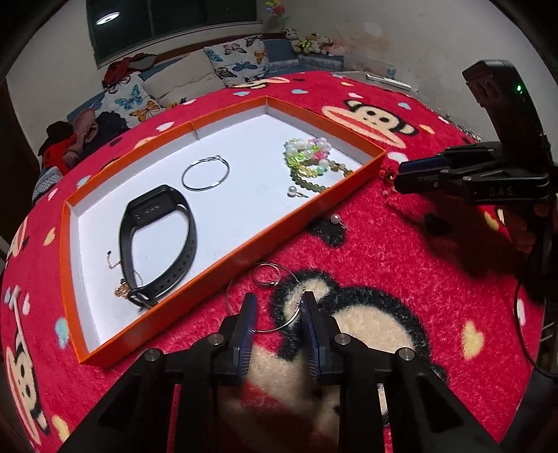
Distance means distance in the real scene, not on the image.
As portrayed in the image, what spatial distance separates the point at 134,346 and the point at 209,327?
55mm

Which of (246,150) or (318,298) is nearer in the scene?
(318,298)

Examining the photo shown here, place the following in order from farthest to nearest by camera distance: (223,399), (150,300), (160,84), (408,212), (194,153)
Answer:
(160,84) → (194,153) → (408,212) → (150,300) → (223,399)

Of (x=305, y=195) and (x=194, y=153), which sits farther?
(x=194, y=153)

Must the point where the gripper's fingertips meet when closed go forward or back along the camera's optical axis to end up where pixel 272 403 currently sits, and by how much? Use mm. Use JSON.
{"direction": "back", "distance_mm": 34}

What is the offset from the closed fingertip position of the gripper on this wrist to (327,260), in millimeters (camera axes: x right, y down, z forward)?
(34, -22, 17)

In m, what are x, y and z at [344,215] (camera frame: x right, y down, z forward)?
(0.054, -0.022, 0.173)

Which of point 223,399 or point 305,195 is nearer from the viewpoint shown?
point 223,399

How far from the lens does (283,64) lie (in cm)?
164.7

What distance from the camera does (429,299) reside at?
12.6cm

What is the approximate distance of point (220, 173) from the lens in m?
0.198

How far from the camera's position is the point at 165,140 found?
0.208m

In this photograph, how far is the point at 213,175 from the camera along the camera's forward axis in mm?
196

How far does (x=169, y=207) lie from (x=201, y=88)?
1.657 m

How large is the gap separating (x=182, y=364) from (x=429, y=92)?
2175 millimetres

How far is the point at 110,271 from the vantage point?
138mm

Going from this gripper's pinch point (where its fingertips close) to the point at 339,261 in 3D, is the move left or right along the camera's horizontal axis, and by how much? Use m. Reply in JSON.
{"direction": "right", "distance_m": 0.043}

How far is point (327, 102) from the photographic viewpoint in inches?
12.37

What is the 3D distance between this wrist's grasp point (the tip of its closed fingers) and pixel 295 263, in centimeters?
2.8

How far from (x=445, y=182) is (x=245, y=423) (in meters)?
0.213

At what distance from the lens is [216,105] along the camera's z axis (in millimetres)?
314

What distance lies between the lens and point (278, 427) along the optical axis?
87 millimetres

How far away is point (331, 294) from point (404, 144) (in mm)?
259

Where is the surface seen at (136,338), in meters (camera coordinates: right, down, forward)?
(-0.086, 0.058, 0.099)

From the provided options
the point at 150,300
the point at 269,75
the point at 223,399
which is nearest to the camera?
the point at 223,399

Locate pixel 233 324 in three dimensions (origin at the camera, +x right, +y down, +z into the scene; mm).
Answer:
(-22, 39, 95)

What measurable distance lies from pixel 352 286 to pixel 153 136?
0.340 meters
